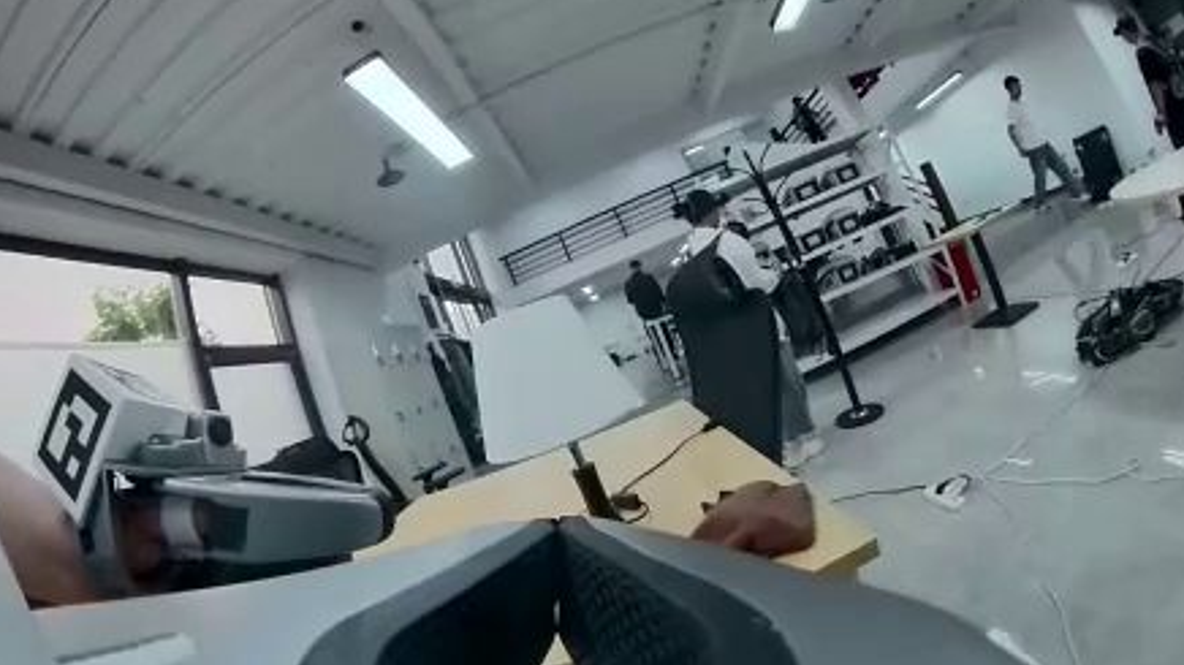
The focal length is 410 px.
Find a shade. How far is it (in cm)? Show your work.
Location: (555, 389)
Edges: (524, 308), (568, 439)
Apparent span = √((568 - 524)² + (439 - 308)²) = 138 px
Real span ≈ 16.4 cm
Depth = focal length × real span / apparent span = 410 × 16.4 / 138 = 48.7 cm
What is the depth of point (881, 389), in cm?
225.8
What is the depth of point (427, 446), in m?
3.048
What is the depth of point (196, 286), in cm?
231.9
